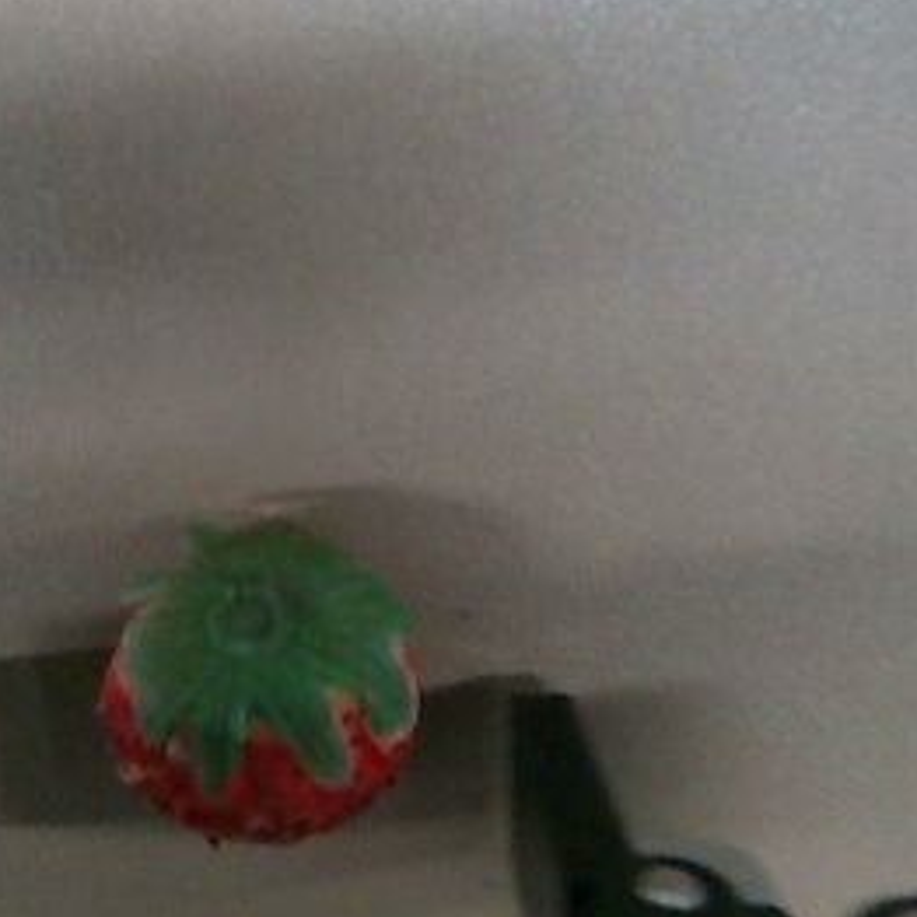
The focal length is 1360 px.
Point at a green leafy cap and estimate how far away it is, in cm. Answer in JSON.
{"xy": [264, 705], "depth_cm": 13.2}
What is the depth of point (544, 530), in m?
0.149
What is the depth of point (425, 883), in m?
0.158
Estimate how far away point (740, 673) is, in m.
0.152
